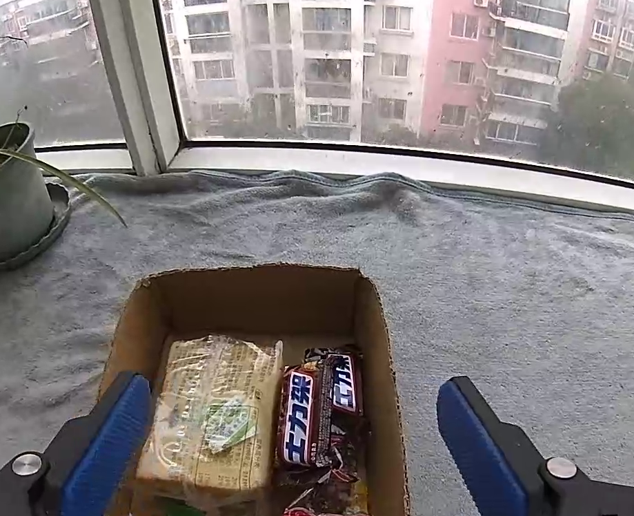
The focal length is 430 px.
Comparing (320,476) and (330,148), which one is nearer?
(320,476)

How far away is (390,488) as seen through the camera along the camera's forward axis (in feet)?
0.670

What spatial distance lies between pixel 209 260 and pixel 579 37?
45.0 cm

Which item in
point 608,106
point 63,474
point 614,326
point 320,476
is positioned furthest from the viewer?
point 608,106

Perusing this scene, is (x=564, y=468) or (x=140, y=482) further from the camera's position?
(x=140, y=482)

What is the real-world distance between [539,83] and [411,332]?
0.309 metres

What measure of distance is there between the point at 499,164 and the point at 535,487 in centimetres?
46.5

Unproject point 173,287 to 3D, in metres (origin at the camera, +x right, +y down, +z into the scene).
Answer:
(-0.104, 0.021, 0.297)

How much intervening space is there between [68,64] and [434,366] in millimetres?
531

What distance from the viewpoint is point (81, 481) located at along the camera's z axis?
0.065m

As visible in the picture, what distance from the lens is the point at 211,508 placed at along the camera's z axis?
225mm

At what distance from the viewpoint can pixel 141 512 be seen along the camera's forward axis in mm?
220

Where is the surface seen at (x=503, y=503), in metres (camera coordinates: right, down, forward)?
(0.038, 0.048, 0.069)

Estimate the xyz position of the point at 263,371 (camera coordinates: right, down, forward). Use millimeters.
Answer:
(-32, 69, 253)

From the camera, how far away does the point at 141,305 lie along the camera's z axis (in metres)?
0.283

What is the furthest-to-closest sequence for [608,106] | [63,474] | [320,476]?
[608,106], [320,476], [63,474]

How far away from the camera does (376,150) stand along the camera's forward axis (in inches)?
19.00

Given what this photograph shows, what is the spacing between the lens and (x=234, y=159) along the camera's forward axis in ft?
1.584

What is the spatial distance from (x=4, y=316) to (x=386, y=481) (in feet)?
1.235

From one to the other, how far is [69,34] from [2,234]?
253 millimetres

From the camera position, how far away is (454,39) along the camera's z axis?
0.380 metres

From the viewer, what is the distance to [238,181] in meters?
0.468

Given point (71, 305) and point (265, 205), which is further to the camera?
point (265, 205)
